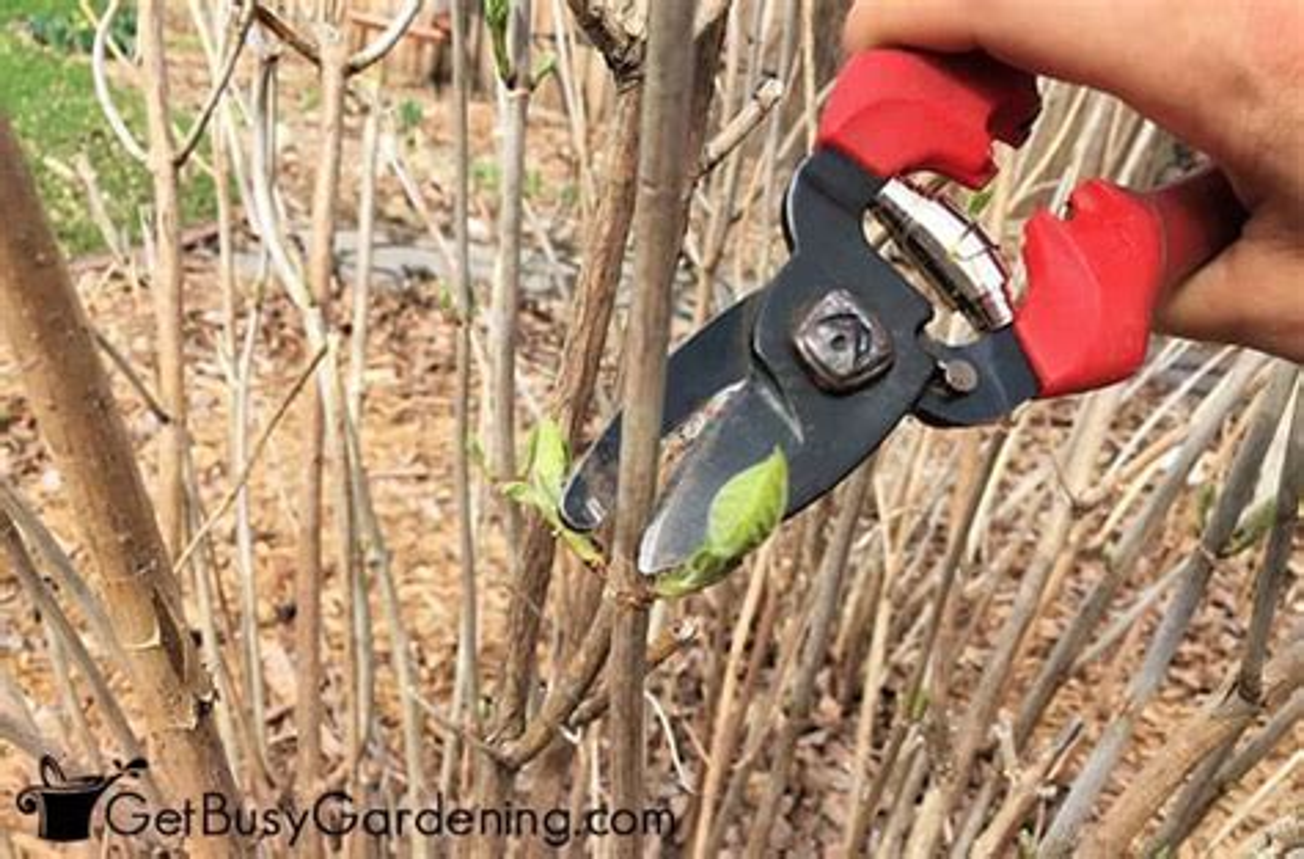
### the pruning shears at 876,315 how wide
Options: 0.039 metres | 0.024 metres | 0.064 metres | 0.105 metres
0.064 metres

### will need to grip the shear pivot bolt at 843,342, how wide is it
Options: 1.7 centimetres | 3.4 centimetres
1.7 centimetres

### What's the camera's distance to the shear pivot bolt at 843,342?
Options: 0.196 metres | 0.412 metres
0.412 metres

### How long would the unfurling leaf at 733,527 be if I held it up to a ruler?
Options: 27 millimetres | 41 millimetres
27 millimetres

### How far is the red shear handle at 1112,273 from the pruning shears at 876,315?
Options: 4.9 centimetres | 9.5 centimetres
4.9 centimetres

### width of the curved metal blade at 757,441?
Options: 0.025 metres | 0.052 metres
0.025 metres

